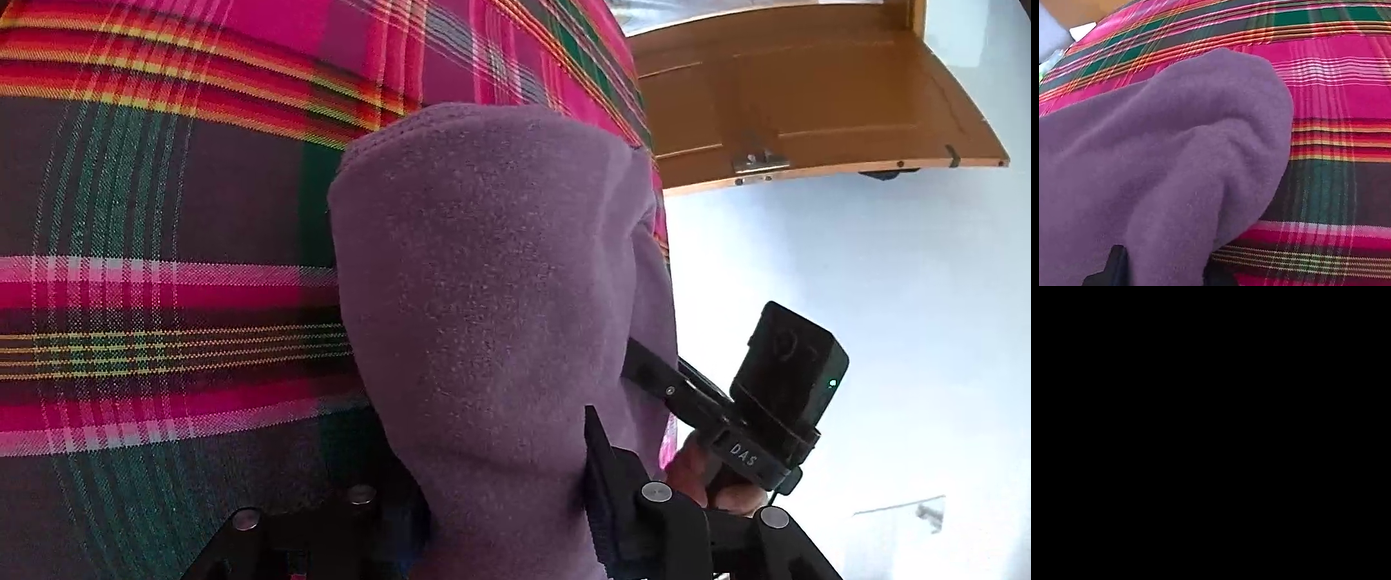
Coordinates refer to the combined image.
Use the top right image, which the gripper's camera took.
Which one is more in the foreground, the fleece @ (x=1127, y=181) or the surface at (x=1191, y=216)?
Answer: Should be the surface at (x=1191, y=216).
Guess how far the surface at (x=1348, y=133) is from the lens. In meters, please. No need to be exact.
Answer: 0.15 m from the camera.
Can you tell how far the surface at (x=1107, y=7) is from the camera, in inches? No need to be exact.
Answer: Close to 46 in.
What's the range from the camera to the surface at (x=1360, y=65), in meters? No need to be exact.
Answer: The depth is 0.18 m.
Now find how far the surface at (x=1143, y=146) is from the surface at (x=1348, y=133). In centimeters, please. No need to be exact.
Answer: Best guess: 12 cm.
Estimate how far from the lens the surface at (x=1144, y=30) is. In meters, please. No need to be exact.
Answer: It's about 0.39 m away.
